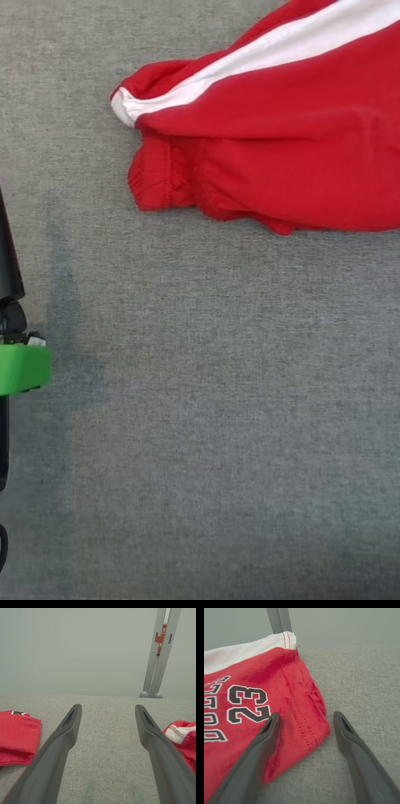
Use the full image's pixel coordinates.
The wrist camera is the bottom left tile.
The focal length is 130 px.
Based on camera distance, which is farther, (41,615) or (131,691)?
(131,691)

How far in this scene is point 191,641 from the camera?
0.483 m

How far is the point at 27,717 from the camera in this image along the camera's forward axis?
217 millimetres

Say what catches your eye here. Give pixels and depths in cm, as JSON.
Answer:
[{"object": "metal post", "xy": [162, 655], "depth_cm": 52.9}]

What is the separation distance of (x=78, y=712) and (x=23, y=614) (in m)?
0.608

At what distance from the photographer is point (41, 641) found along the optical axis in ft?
1.805

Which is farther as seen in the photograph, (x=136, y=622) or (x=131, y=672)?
(x=131, y=672)

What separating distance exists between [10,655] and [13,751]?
587mm

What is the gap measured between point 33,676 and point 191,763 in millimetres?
676

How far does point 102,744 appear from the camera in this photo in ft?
0.655

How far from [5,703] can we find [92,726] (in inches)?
9.00

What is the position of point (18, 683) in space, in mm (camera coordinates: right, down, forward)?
(-395, -113, 668)

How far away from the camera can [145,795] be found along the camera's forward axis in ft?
0.466

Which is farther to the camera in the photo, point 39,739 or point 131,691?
point 131,691

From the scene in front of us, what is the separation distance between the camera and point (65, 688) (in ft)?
2.164

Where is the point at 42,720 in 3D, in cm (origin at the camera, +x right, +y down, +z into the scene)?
(-10.2, 2.7, 25.1)

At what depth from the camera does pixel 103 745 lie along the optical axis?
0.199 meters

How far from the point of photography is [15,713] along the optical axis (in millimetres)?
219
